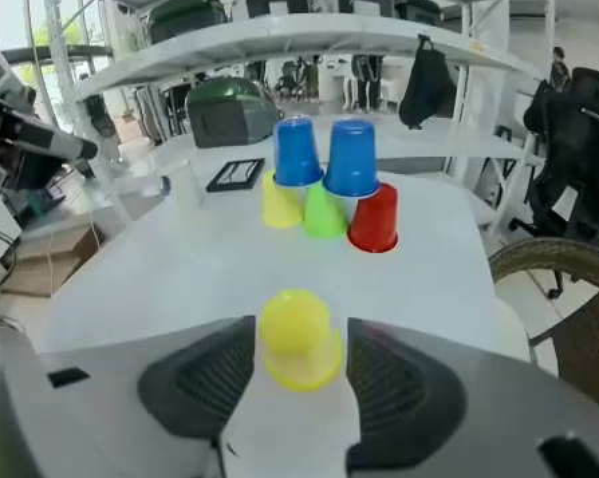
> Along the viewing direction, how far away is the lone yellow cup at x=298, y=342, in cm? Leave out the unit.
12.1
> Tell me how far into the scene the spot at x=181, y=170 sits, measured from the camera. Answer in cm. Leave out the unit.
32.9
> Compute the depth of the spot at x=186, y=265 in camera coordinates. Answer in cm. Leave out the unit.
28.1
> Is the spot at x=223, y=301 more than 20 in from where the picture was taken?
No
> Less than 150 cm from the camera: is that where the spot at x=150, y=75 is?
Yes
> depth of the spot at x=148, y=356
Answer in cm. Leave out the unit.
5.4
